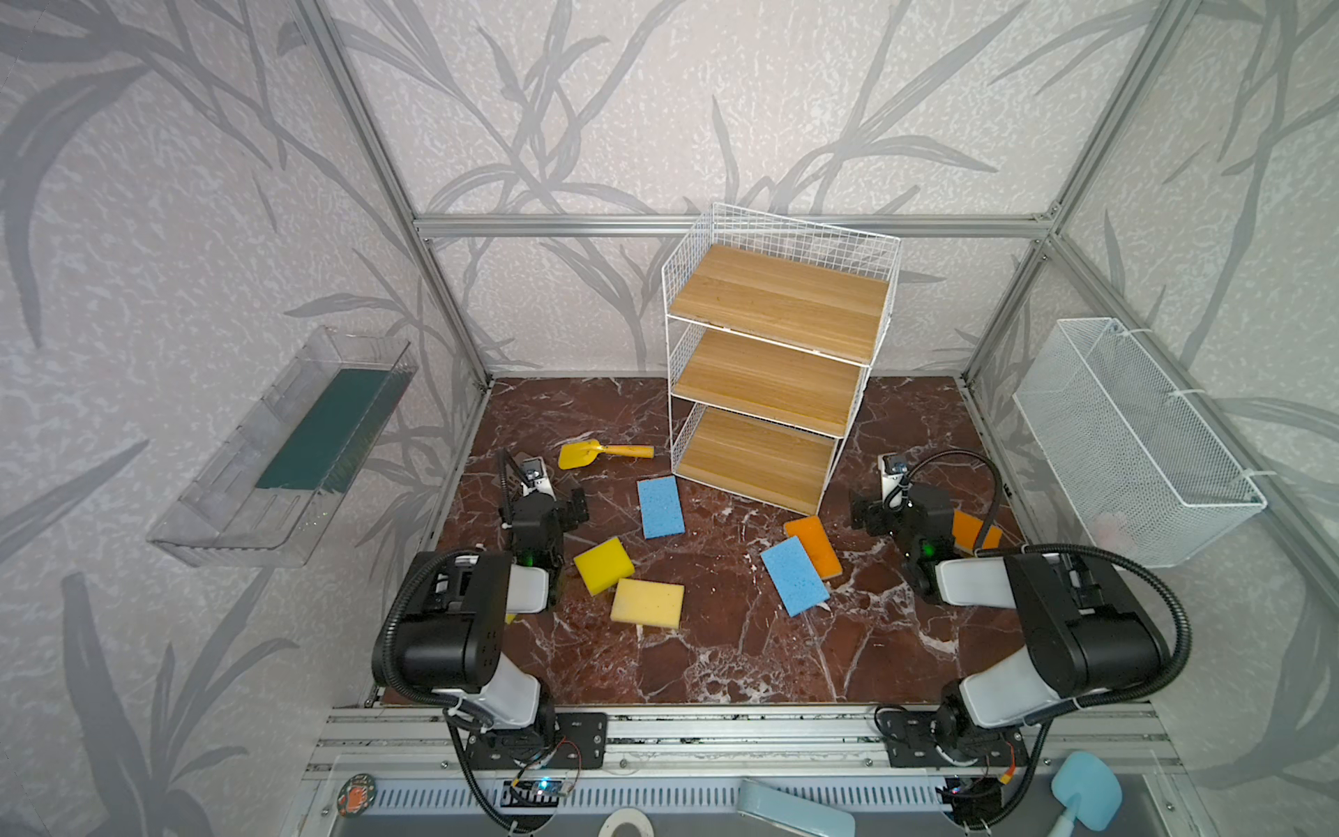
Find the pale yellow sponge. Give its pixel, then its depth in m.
(640, 602), 0.876 m
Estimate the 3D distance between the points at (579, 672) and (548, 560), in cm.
21.4
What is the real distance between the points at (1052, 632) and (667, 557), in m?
0.61
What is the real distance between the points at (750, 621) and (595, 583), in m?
0.28
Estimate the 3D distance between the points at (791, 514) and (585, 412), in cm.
51.2
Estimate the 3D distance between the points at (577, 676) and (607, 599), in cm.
12.7
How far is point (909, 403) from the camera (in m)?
1.19
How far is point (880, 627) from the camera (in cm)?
86.4
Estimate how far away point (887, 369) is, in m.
1.28
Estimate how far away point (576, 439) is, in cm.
112.2
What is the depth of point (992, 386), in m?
1.22
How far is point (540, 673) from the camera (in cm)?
82.0
